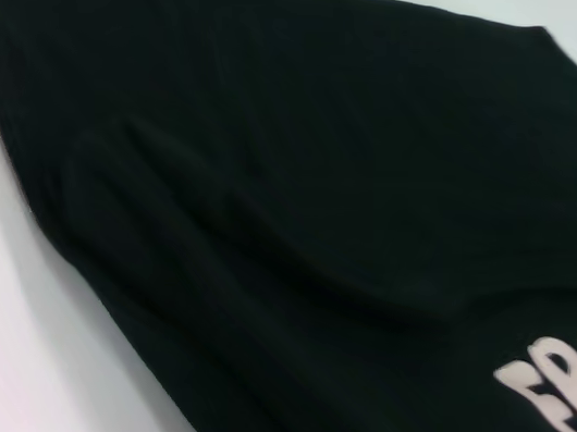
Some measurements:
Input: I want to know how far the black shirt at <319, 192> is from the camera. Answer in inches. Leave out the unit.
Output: 12.9
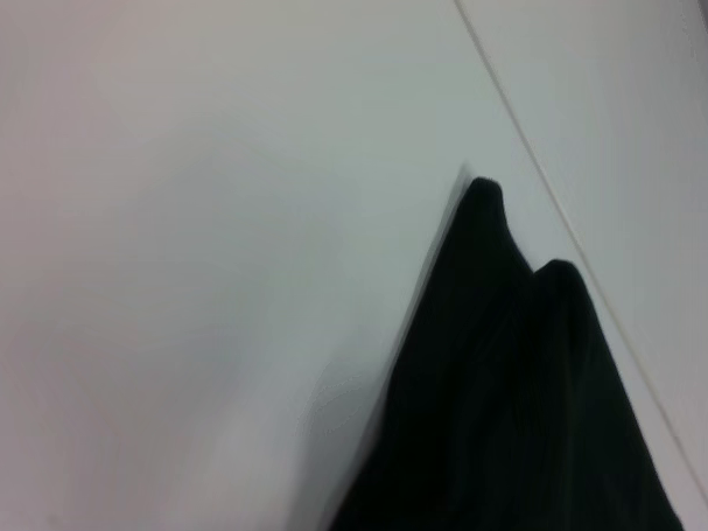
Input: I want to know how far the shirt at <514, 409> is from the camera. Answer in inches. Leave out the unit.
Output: 9.2
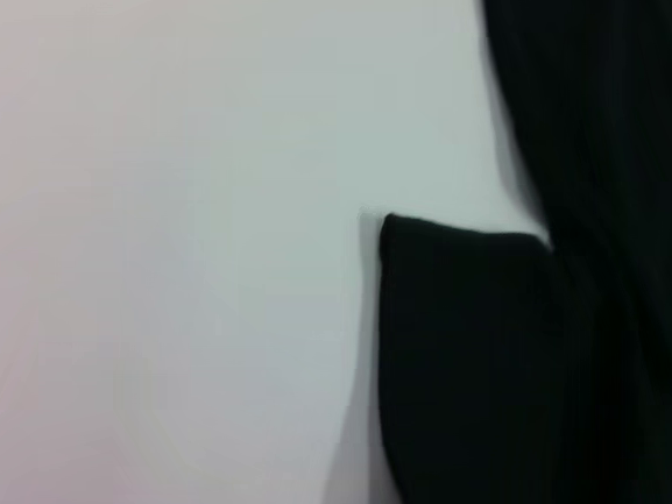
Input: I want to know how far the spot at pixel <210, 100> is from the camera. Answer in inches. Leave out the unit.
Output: 10.3
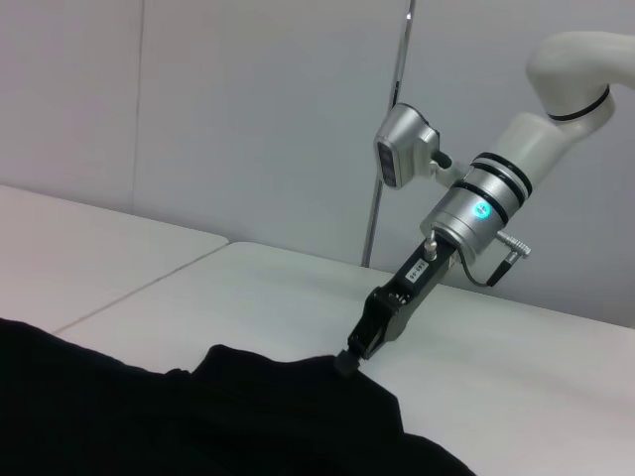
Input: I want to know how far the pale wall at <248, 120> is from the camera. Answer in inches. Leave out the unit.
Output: 33.1
